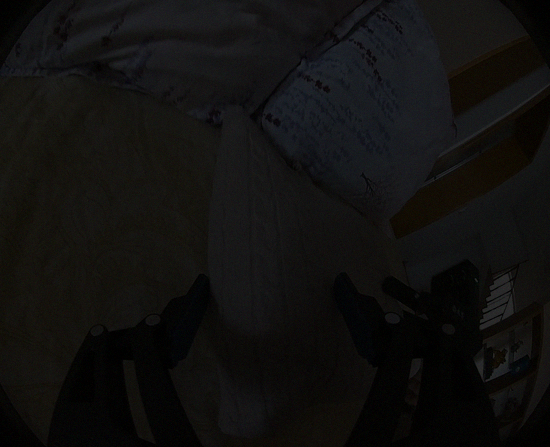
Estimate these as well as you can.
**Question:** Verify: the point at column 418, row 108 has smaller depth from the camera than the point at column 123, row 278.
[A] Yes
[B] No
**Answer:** B

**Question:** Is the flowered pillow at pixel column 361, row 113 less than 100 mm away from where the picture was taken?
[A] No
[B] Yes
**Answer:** A

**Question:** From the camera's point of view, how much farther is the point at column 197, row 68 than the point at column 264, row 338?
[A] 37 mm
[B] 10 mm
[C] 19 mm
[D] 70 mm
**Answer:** A

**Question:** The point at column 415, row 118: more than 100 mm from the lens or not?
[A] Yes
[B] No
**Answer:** A

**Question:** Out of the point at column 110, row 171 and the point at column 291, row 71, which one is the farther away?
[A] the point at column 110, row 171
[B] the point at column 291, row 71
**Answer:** B

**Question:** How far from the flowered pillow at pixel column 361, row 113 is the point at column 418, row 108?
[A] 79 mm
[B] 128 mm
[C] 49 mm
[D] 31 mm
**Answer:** B

